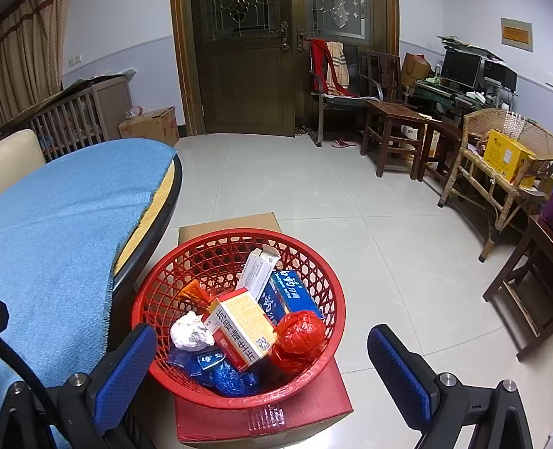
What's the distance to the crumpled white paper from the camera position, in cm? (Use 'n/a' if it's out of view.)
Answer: Approx. 27.5 cm.
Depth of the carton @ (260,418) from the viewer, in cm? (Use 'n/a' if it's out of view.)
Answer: Approx. 26.6 cm.
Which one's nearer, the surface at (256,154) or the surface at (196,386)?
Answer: The surface at (196,386).
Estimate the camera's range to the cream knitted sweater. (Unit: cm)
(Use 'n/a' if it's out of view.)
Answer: n/a
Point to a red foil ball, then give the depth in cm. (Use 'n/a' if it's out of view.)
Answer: (299,338), 21.8 cm
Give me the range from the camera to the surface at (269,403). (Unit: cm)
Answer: Approx. 18.5 cm.
